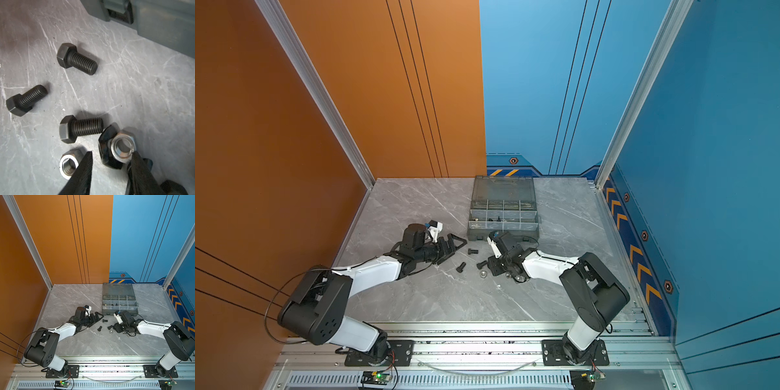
what is distance of the silver nut @ [123, 149] to the camera
[A] 4 centimeters
[B] 3 centimeters
[C] 7 centimeters
[D] 11 centimeters

D

Estimate the distance from the camera to the surface at [145, 103].
[A] 6 centimeters
[B] 19 centimeters
[C] 11 centimeters
[D] 34 centimeters

C

what depth is the surface at [74, 126] at
[A] 11 centimeters
[B] 18 centimeters

A

Give me the range from the camera to the surface at [14, 43].
[A] 38 centimeters
[B] 9 centimeters
[C] 18 centimeters
[D] 4 centimeters

C

Does the gap between the lens and the black nut @ [105, 151] exceed 20 centimeters?
[A] No
[B] Yes

A

How far into the scene is the surface at [26, 168], counting from the camera?
[A] 32 centimeters
[B] 16 centimeters

B

